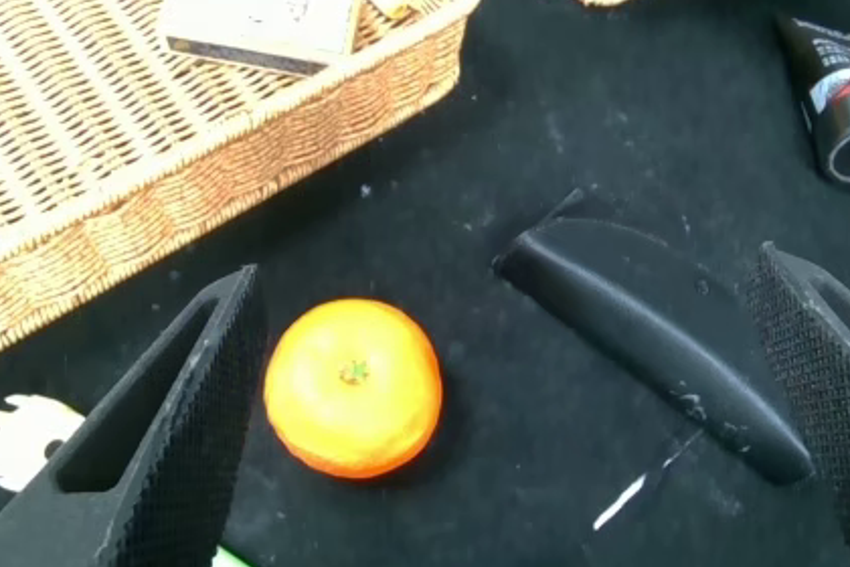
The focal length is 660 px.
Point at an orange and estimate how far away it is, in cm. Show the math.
Position in the image: (353, 373)
Opposite edges: (354, 300), (354, 476)
Size in the image = 476 - 300 = 176 px
Physical size ≈ 7.1 cm
Distance from the camera = focal length × physical size / size in the image = 660 × 7.1 / 176 = 26.6 cm
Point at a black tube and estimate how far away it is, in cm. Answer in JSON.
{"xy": [842, 73], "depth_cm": 37.9}
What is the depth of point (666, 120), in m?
0.389
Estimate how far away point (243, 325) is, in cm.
10.7
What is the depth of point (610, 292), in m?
0.303
